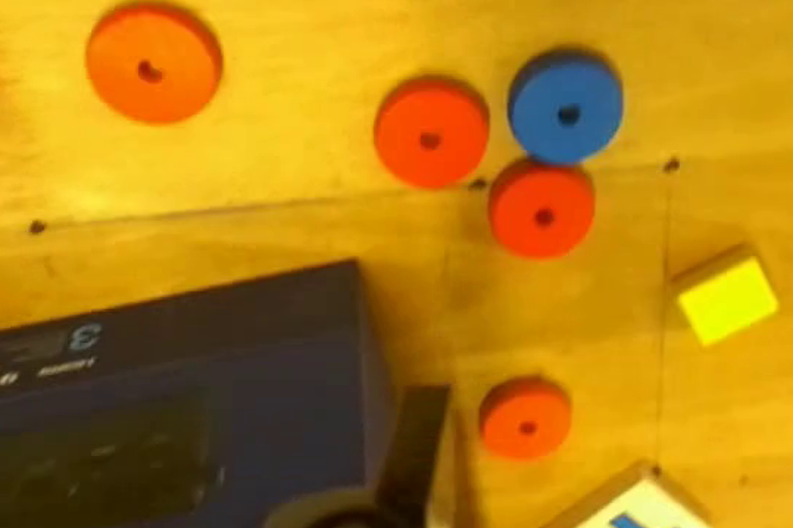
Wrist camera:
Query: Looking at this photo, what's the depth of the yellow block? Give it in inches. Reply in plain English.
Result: Along the camera's viewing axis, the yellow block is 15.9 in out.
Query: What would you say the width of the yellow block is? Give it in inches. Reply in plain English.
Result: From the image, the width of the yellow block is estimated at 1.4 in.
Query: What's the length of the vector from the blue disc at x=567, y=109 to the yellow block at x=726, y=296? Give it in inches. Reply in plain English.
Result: The estimated distance from the yellow block to the blue disc is 3.9 in.
